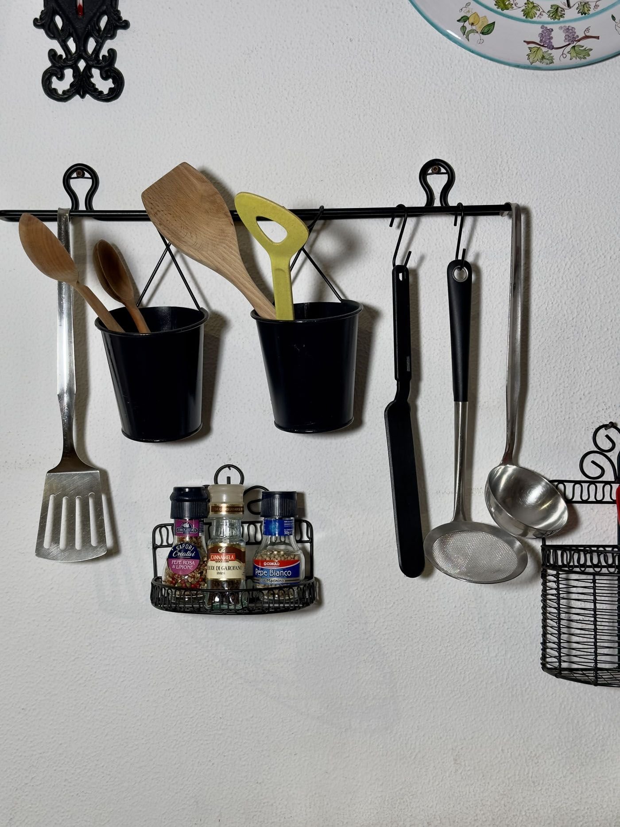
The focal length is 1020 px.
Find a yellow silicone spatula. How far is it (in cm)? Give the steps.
Position in the image: (274, 247)
Endpoints: (260, 196), (294, 316)
Span in the image = √((294 − 260)² + (316 − 196)²) = 125 px
Actual span ≈ 10.9 cm
Distance = focal length × actual span ÷ span in the image = 1020 × 10.9 ÷ 125 = 88.9 cm
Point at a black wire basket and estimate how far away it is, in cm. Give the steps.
Position in the image: (236, 595)
Endpoints: (150, 585), (312, 577)
Span in the image = √((312 − 150)² + (585 − 577)²) = 162 px
Actual span ≈ 14.6 cm
Distance = focal length × actual span ÷ span in the image = 1020 × 14.6 ÷ 162 = 91.9 cm
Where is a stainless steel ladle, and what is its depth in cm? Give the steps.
Position in the image: (509, 479)
Endpoints: (512, 204), (524, 534)
Span in the image = √((524 − 512)² + (534 − 204)²) = 330 px
Actual span ≈ 31.6 cm
Distance = focal length × actual span ÷ span in the image = 1020 × 31.6 ÷ 330 = 97.7 cm
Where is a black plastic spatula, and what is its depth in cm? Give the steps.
Position in the image: (403, 436)
Endpoints: (397, 265), (408, 575)
Span in the image = √((408 − 397)² + (575 − 265)²) = 310 px
Actual span ≈ 29.2 cm
Distance = focal length × actual span ÷ span in the image = 1020 × 29.2 ÷ 310 = 96.1 cm
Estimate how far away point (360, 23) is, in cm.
99.9
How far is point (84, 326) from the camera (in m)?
1.005
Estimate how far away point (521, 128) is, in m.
0.997
